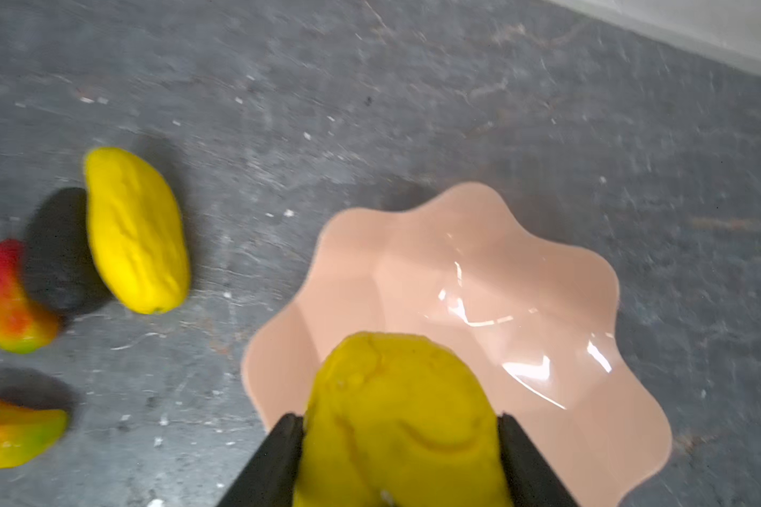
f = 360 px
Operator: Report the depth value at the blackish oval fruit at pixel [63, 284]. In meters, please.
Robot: About 0.254 meters
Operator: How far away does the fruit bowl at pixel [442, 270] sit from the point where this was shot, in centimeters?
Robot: About 27.6 centimeters
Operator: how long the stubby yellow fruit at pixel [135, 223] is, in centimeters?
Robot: About 11.7 centimeters
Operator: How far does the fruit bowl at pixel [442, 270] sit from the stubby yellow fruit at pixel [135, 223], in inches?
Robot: About 8.8 inches
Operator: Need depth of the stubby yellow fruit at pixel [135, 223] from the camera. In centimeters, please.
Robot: About 25.7 centimeters
